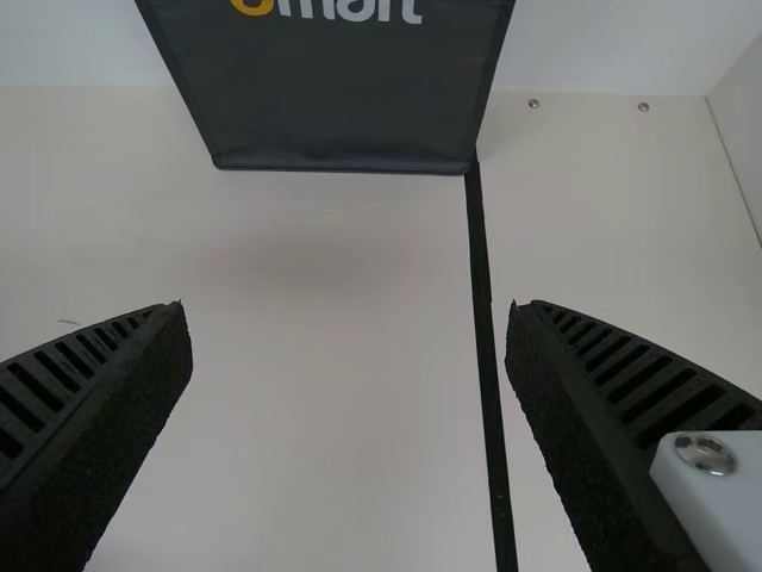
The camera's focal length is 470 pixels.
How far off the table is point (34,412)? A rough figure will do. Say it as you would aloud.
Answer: thirty-six centimetres
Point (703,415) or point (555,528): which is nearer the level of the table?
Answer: point (555,528)
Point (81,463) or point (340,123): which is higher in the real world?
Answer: point (81,463)
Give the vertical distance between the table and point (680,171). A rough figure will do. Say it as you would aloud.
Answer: zero centimetres
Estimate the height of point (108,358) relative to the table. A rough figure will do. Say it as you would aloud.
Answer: thirty-five centimetres
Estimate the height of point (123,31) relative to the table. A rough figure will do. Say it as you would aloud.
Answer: seven centimetres
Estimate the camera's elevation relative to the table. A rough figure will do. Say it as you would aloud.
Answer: forty-four centimetres
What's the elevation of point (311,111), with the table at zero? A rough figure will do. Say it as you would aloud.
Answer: eight centimetres
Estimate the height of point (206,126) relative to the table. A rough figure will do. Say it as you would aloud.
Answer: six centimetres
